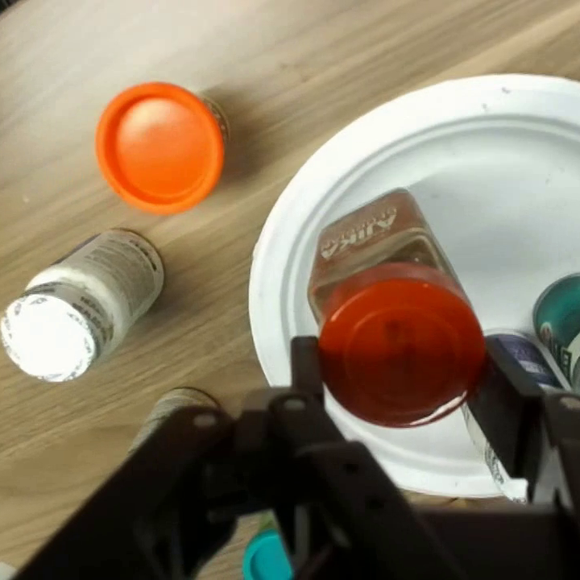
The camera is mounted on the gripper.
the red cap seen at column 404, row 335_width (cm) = 4.2
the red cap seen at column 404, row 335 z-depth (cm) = 15.0
